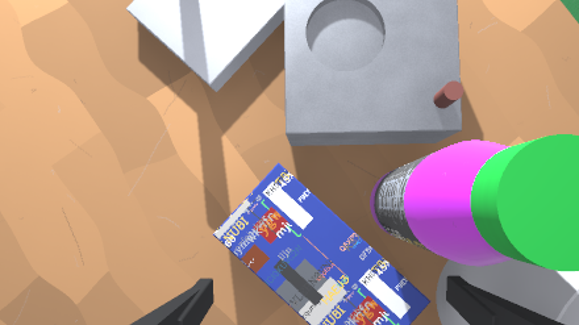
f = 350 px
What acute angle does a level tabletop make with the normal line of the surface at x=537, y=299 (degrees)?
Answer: 0
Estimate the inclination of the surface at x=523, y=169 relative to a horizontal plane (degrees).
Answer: 0
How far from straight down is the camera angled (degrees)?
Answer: 8
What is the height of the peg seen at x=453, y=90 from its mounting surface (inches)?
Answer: 0.6
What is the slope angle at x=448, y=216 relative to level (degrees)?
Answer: 73
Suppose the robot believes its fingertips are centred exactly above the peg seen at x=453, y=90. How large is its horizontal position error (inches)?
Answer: 4.2
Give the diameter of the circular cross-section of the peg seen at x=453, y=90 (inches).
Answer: 0.4
